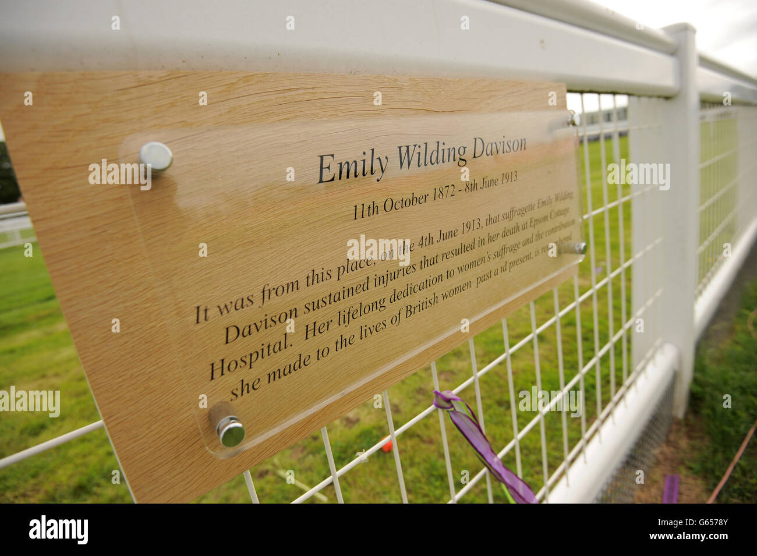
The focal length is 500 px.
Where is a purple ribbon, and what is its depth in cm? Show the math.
Pixel: (482, 445)
Endpoints: (435, 390), (527, 502)
Span in the image = sqrt((527 - 435)**2 + (502 - 390)**2) = 145 px
Physical span ~ 20.1 cm
Distance = focal length * physical span / span in the image = 500 * 20.1 / 145 = 69.3 cm
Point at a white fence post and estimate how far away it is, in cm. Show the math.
Pixel: (681, 211)
Endpoints: (678, 414), (683, 23)
Span in the image = sqrt((683 - 678)**2 + (414 - 23)**2) = 391 px
Physical span ~ 105.8 cm
Distance = focal length * physical span / span in the image = 500 * 105.8 / 391 = 135.3 cm
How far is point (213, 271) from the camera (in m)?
0.494
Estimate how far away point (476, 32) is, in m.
0.691
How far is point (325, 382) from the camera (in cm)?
56.9
